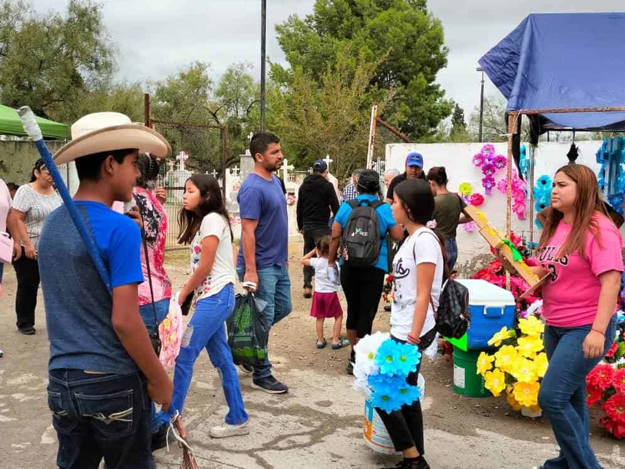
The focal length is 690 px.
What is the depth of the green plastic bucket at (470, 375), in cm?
532.8
